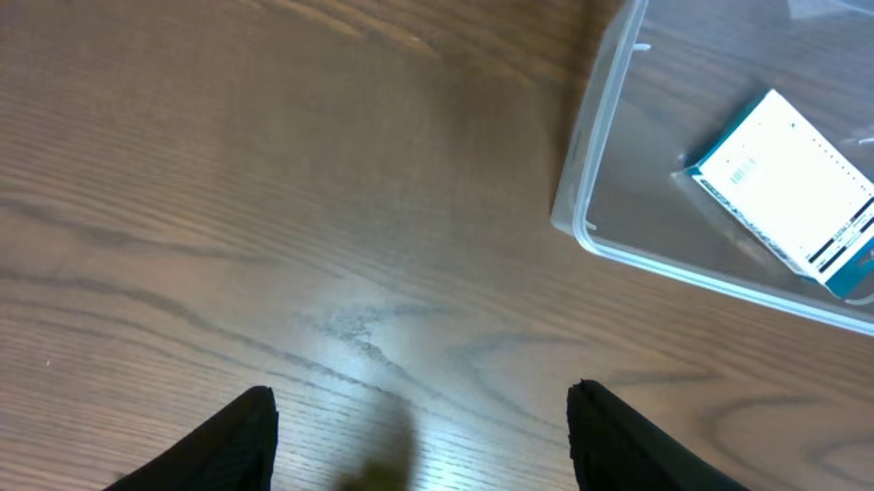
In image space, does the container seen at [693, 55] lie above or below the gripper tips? above
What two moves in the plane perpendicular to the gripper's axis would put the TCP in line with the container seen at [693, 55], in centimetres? right 19.4 cm, up 5.6 cm
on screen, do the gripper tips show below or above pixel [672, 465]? above
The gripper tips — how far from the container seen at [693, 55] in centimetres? 35.9 cm
